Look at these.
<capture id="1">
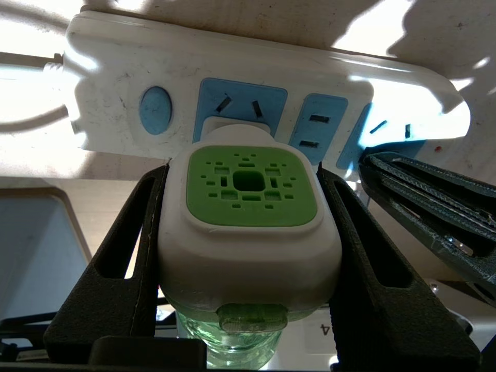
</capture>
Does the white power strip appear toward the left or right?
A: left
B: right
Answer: B
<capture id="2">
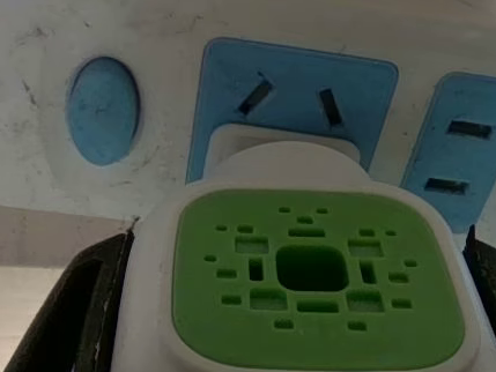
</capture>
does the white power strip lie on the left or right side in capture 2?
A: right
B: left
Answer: A
